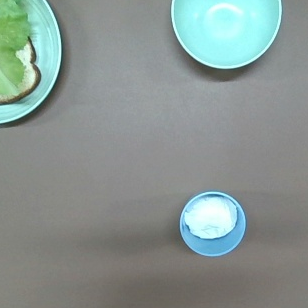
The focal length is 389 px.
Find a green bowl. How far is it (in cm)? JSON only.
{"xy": [226, 13], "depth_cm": 51.1}
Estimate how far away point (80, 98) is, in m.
0.535
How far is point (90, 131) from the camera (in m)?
0.543
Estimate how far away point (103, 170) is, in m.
0.553
